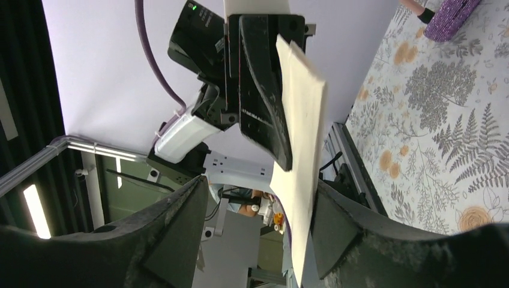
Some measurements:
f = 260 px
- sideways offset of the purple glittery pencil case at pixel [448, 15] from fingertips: Right: 11in
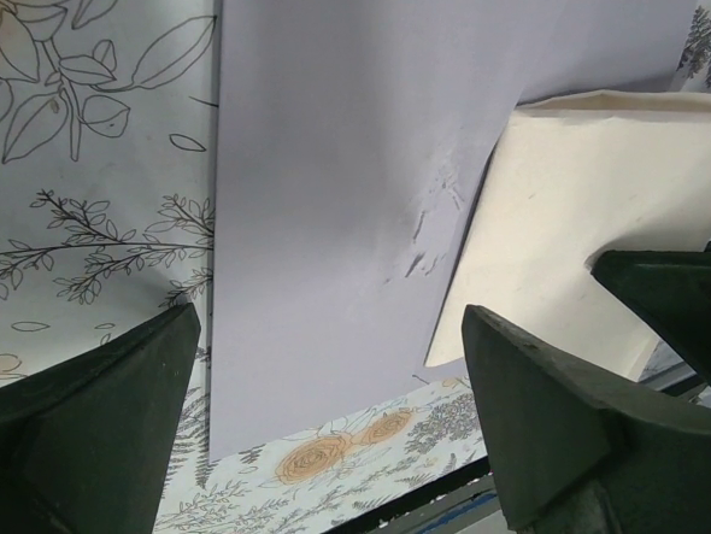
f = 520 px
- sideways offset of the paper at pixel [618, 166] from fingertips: Right: 4in
